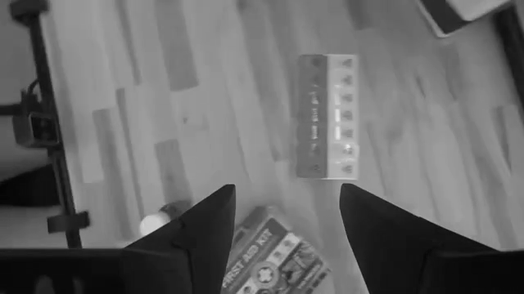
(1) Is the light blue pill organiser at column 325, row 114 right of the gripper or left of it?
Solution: right
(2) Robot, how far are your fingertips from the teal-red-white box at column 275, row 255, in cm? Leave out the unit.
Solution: 27.8
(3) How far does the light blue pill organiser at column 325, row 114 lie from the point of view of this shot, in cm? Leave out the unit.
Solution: 38.7
